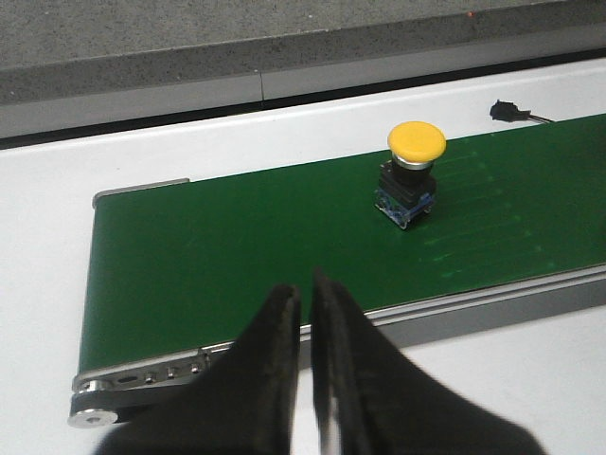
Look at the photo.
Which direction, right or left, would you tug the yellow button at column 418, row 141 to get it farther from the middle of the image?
right
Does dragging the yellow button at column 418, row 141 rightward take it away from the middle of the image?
yes
